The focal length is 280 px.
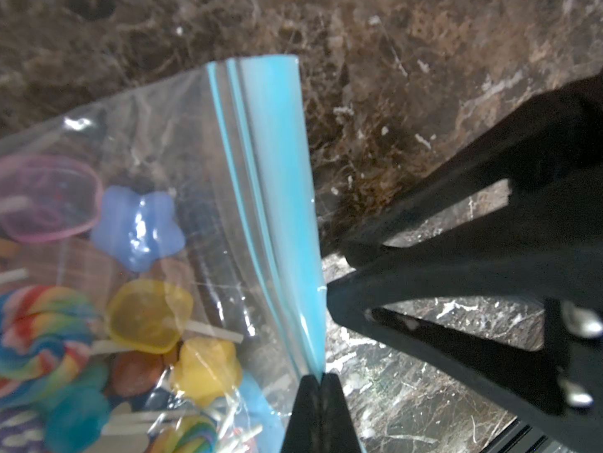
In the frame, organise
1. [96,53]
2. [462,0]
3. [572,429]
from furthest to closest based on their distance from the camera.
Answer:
[462,0]
[96,53]
[572,429]

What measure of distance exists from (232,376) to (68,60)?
10.1 cm

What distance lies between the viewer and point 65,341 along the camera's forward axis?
78 millimetres

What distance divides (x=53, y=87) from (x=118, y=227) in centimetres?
3.8

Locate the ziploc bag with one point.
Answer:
(198, 124)

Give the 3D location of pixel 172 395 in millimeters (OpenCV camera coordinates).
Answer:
(-42, 52, 93)

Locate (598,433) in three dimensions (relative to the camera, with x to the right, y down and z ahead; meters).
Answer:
(0.065, 0.043, 0.056)

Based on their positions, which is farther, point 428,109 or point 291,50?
point 428,109

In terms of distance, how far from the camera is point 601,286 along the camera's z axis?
0.042 meters

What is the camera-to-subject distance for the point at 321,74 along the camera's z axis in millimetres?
101

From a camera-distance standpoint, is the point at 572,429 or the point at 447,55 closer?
the point at 572,429

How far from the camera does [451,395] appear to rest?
0.166m

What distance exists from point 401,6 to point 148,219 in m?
0.114

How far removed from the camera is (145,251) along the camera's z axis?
0.088m

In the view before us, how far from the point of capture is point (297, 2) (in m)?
0.093

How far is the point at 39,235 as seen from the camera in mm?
78

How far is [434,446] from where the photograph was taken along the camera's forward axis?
0.563 feet

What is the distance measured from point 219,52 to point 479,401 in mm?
233
